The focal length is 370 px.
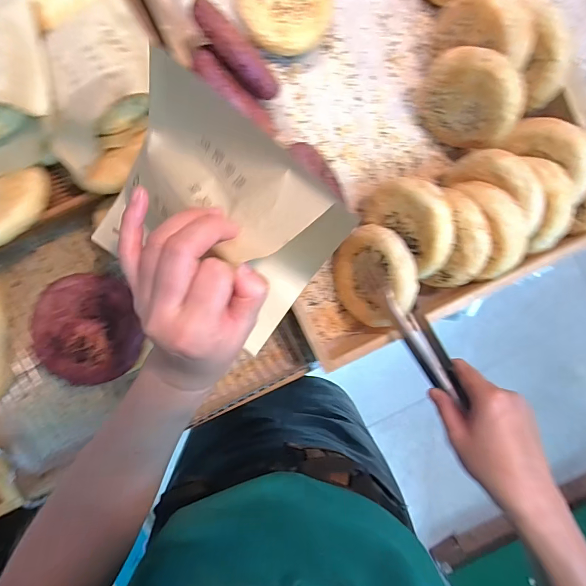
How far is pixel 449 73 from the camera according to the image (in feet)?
1.380

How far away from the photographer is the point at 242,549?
0.810ft

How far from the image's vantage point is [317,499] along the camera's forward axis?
1.082ft

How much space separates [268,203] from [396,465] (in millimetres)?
1462

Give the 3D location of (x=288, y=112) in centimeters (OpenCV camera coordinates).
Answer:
(-0.6, -23.9, 48.7)

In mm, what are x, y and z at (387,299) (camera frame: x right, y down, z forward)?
(105, 7, 410)

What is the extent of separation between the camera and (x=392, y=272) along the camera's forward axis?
402 mm

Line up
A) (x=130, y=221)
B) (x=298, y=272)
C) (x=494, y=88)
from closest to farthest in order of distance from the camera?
(x=130, y=221) < (x=298, y=272) < (x=494, y=88)

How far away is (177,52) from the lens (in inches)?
15.89

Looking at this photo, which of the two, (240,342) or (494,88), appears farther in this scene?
(494,88)

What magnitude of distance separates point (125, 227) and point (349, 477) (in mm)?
371

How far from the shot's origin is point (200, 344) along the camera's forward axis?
20.8 cm

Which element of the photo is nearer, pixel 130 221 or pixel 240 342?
pixel 130 221

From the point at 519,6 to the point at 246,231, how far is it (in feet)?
1.337

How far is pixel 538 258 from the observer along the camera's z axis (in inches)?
17.35

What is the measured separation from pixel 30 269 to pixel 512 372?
1593mm

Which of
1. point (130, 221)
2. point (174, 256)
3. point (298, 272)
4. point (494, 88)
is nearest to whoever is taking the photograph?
point (174, 256)

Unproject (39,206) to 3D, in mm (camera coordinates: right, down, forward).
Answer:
(-264, -90, 384)

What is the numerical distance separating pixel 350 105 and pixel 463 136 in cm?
15.1

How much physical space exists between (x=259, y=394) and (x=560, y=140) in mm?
451

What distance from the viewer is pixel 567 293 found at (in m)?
1.369

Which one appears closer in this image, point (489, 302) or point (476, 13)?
point (476, 13)

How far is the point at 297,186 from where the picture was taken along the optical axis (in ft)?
0.767
